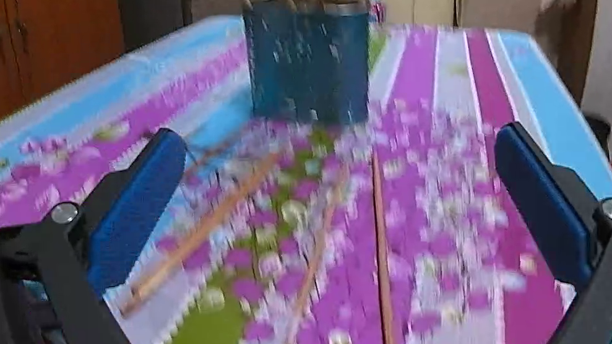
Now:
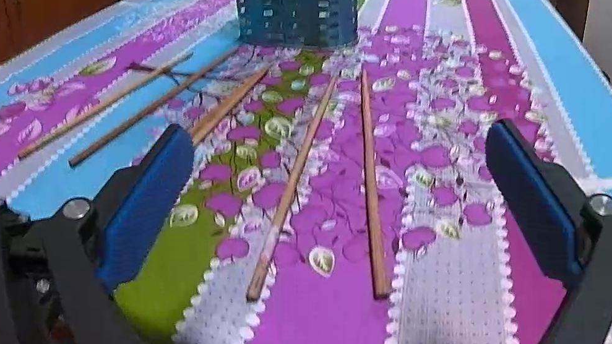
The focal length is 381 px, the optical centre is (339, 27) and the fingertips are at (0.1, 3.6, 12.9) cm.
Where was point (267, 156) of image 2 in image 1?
[285, 243]
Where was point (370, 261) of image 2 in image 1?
out of view
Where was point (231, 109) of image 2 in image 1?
[248, 192]
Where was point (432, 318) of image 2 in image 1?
out of view
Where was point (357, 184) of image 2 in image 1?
[370, 273]
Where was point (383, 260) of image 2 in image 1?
out of view
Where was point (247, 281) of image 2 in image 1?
out of view
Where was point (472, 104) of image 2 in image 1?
[477, 189]
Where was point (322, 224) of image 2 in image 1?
[340, 312]
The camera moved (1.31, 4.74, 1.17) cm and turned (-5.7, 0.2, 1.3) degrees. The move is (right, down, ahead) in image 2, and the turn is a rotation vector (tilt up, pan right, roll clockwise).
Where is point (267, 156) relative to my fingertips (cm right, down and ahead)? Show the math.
Same point in image 1: (285, 243)
Lens distortion: too large to triangulate
Depth: about 25.5 cm
Right of the camera: about -5.2 cm
Down from the camera: about 9.1 cm
From the fingertips = (right, down, depth) - fingertips = (-5.2, 9.1, 25.5) - (0.1, 3.6, 12.9) = (-5.3, 5.5, 12.6) cm
Is that point where the fingertips would close? no
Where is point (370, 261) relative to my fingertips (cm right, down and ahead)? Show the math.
Same point in image 1: out of view, so can't triangulate
Depth: about 17.0 cm
Right of the camera: about 1.6 cm
Down from the camera: about 12.1 cm
From the fingertips = (right, down, depth) - fingertips = (1.6, 12.1, 17.0) - (0.1, 3.6, 12.9) = (1.5, 8.5, 4.1) cm
Is that point where the fingertips would close? no
